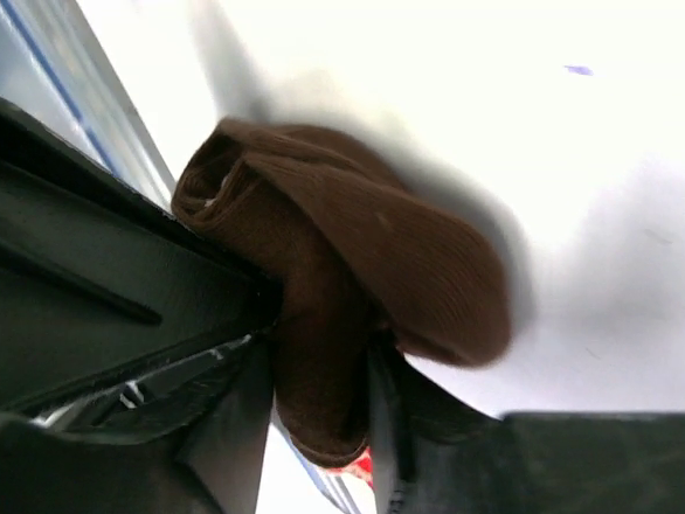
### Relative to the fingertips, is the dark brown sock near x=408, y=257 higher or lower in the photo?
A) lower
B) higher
B

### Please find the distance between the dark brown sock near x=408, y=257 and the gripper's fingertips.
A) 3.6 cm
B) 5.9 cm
B

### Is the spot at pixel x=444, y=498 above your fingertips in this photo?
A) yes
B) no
B

